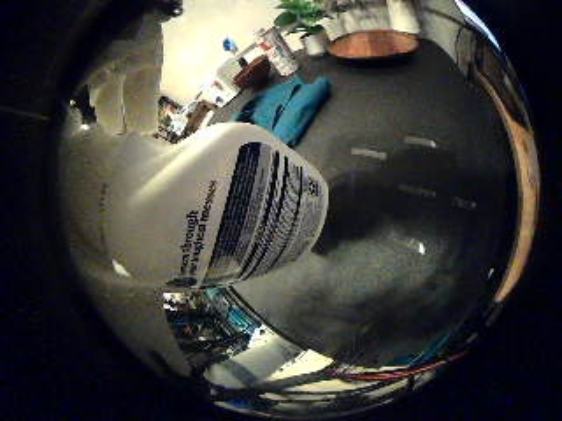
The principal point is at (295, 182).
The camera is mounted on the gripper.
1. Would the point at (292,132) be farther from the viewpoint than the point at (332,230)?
yep
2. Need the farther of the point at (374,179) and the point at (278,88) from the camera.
the point at (278,88)
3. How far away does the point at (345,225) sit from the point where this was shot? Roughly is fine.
157mm
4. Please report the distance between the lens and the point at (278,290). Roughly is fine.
162mm
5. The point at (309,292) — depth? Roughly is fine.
143mm
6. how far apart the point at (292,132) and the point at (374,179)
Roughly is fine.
160mm
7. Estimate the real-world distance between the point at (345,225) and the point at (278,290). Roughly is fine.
144mm
